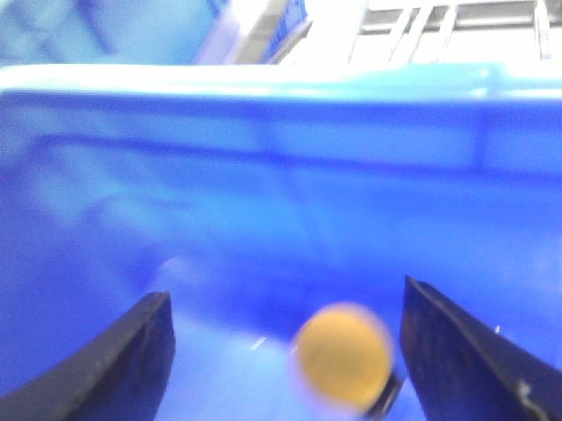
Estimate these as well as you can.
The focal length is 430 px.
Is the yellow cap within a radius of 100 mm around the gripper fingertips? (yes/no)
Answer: Yes.
